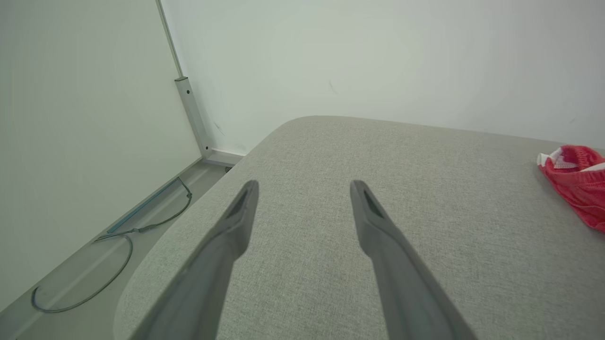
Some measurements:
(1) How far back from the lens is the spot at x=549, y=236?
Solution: 20.8 cm
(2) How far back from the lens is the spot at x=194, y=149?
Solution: 83.4 cm
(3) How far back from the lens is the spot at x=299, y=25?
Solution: 57.5 cm
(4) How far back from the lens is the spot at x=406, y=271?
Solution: 6.3 cm
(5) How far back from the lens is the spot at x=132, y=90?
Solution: 61.4 cm
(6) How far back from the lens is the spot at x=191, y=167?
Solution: 86.8 cm
